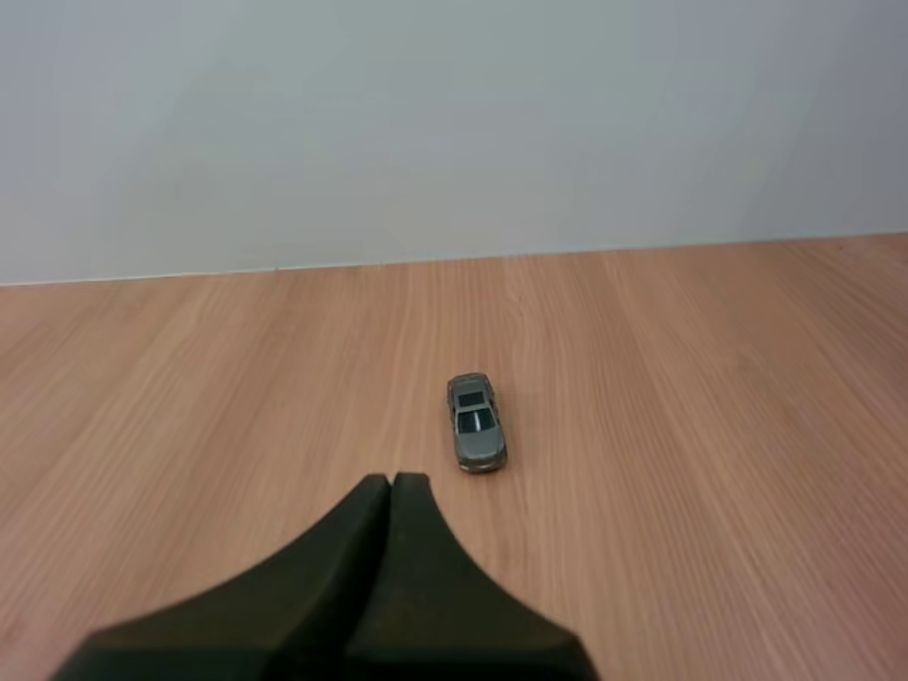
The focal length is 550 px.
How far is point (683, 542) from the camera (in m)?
0.243
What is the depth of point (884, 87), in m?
0.400
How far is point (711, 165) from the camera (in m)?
0.435
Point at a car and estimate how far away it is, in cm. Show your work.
Location: (480, 447)
Edges: (453, 427), (498, 418)
Size in pixels = √((498 - 453)² + (427 - 418)²) = 46 px
Actual size ≈ 2.4 cm
Depth = focal length × actual size / size in pixels = 550 × 2.4 / 46 = 28.7 cm
